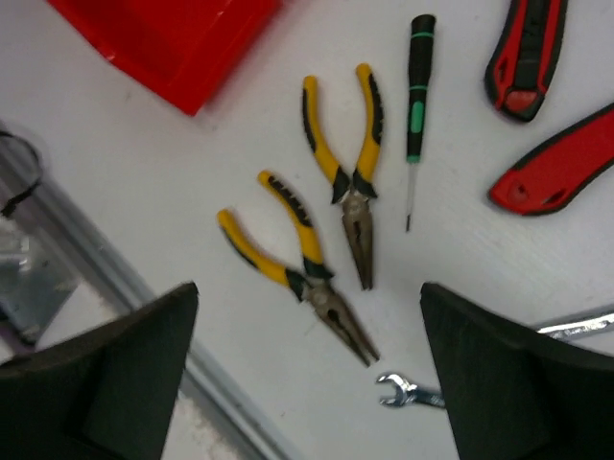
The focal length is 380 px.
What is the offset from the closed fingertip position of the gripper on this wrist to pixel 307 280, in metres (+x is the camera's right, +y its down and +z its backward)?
(-0.001, 0.013, -0.135)

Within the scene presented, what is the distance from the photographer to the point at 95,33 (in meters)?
0.255

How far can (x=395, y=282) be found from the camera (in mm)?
272

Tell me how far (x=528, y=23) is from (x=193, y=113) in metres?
0.237

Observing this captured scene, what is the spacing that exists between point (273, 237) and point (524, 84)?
199 mm

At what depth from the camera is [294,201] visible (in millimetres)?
281

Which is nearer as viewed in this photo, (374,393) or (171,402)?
(171,402)

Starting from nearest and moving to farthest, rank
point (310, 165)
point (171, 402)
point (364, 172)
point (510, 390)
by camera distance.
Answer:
point (510, 390), point (171, 402), point (364, 172), point (310, 165)

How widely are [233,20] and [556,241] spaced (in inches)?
10.52

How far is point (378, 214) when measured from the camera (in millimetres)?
275

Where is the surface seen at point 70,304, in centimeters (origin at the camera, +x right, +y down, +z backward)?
(-22.5, 6.7, -34.8)

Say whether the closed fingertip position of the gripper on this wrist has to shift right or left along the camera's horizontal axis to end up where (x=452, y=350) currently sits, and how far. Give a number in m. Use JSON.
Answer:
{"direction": "right", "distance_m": 0.043}

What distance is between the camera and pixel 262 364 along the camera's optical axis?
303 millimetres

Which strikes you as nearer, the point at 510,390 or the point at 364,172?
the point at 510,390

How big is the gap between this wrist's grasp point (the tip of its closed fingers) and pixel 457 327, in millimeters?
61

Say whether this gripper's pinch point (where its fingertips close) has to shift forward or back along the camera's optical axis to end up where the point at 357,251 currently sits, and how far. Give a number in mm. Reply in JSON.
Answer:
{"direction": "forward", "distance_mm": 123}

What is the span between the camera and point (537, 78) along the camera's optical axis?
0.231 m

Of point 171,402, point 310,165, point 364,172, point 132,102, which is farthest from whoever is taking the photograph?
point 132,102

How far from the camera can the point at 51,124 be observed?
0.364 metres

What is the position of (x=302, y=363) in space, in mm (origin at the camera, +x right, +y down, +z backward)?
(-7, 102, -293)

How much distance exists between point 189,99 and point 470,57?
0.669 feet

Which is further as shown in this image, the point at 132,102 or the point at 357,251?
the point at 132,102

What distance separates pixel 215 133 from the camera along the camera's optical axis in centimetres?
31.2

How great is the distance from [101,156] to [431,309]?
33.5 centimetres

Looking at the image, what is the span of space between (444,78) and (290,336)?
0.222 m

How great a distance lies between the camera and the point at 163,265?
32.8 cm

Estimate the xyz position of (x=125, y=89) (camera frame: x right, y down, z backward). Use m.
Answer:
(-0.168, -0.129, -0.338)
